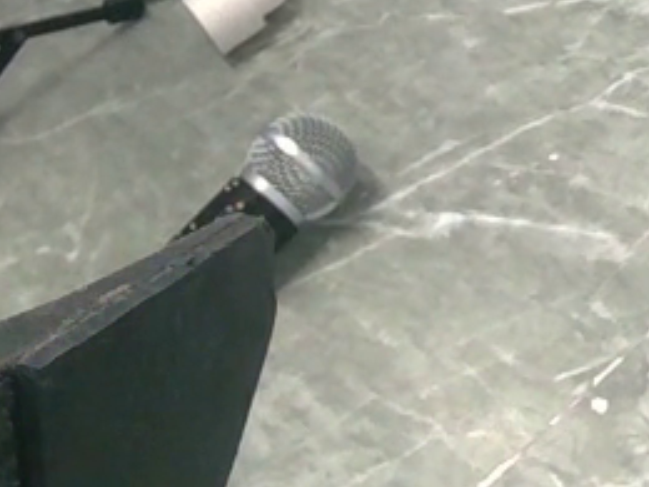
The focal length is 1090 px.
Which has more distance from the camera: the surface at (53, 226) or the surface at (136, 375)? The surface at (53, 226)
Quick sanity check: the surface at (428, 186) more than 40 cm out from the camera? Yes
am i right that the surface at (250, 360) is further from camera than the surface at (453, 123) No
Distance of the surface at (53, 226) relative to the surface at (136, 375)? 50.8 cm
